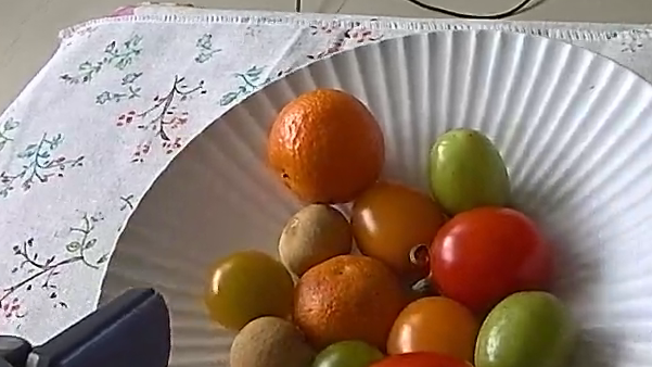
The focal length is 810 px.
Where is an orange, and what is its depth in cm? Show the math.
Location: (326, 140)
Opposite edges: (290, 102), (361, 191)
Size in the image = √((361 - 290)² + (191 - 102)²) = 114 px
Real size ≈ 3.9 cm
Depth = focal length · real size / size in the image = 810 · 3.9 / 114 = 27.7 cm
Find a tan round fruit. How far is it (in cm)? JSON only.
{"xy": [271, 356], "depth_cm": 23.1}
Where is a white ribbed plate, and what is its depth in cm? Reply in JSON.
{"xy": [615, 175], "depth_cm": 26.5}
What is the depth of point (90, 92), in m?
0.43
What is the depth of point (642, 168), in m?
0.26
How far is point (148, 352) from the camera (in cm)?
11.5
